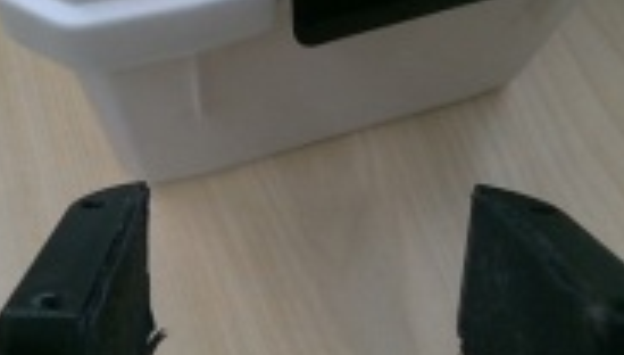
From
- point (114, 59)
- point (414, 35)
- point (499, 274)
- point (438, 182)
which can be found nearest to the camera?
point (499, 274)

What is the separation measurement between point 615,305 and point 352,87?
0.168 m

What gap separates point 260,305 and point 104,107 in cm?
9.7

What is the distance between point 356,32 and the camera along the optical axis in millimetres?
160

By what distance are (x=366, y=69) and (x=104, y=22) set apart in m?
0.104

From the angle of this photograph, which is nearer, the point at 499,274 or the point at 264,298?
the point at 499,274

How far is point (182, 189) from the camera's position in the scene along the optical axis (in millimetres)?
272

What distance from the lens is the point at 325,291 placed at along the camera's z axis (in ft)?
0.869

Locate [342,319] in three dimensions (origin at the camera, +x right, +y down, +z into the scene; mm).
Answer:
(10, 50, 262)

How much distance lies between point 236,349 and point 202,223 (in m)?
0.047

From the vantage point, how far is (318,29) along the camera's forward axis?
155mm

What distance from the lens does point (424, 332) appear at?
0.866 feet

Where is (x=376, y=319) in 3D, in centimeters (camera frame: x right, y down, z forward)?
(2.2, 5.0, 26.4)

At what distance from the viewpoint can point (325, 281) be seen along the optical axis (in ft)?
0.873

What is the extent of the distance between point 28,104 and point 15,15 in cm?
14.2

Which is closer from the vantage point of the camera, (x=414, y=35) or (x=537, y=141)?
(x=414, y=35)

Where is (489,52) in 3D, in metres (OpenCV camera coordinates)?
(0.057, -0.041, 0.252)

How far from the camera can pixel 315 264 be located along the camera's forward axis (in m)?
0.268

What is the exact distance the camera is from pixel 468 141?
290 millimetres

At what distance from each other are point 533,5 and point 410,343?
11.8 cm

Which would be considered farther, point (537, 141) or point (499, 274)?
point (537, 141)

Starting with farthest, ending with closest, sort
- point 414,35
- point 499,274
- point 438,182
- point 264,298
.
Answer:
point 438,182 → point 264,298 → point 414,35 → point 499,274

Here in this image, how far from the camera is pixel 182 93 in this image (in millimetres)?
196
